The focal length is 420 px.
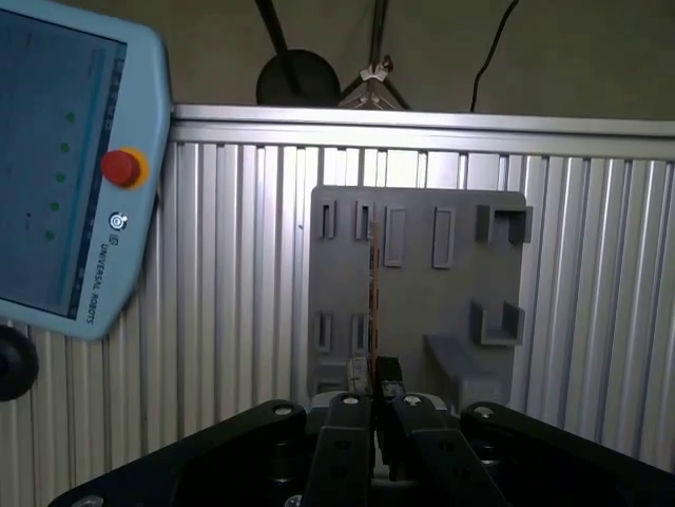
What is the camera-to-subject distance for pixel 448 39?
3.973 feet

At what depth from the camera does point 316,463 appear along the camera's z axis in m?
0.084

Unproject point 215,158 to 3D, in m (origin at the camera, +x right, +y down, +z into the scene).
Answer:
(-0.121, -0.097, 0.410)

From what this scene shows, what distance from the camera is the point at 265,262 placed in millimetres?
418

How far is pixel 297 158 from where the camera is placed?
1.344 ft

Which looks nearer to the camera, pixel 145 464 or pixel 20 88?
pixel 145 464

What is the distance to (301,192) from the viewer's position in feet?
1.348

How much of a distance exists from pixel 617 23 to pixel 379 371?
4.948 ft

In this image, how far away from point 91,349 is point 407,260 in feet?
1.114

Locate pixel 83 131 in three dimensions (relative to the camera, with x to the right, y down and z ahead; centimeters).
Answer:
(-23.0, -11.4, 37.3)

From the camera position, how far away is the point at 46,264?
391mm

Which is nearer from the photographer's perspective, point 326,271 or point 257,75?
point 326,271

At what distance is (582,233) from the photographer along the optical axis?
406 millimetres

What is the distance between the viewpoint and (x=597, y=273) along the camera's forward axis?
16.10 inches

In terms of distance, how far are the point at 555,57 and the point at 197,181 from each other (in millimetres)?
1235

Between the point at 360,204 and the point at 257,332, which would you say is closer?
the point at 360,204

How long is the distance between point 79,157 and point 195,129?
107mm

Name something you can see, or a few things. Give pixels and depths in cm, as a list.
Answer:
- grey holder plate (422, 265): 40.5 cm
- pale blue teach pendant (63, 168): 38.0 cm
